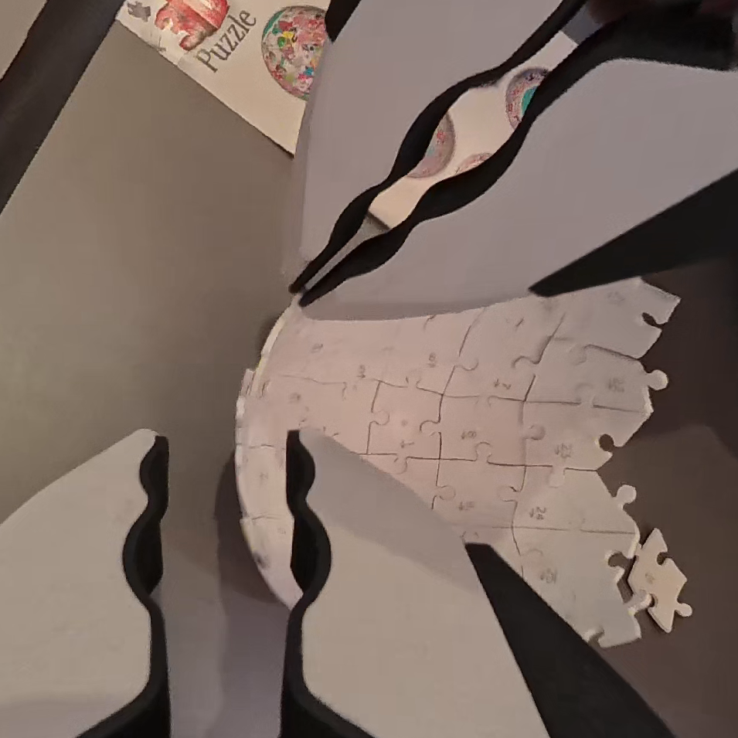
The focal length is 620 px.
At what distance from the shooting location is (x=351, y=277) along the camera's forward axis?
5.78 inches

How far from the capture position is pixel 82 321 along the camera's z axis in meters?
0.212

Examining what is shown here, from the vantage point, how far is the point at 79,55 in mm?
243

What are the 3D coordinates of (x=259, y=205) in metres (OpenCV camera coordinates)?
(-0.046, -0.062, 0.258)

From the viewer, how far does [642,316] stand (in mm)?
212

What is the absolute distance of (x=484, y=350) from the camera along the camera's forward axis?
0.223 meters

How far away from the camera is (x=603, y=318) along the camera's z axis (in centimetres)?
21.2

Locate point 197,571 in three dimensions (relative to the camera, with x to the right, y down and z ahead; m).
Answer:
(-0.060, 0.071, 0.203)

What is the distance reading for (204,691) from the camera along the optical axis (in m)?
0.191

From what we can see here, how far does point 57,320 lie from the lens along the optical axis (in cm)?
20.8

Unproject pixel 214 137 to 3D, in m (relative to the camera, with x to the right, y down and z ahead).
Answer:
(-0.064, -0.089, 0.258)

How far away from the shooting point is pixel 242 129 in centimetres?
26.5
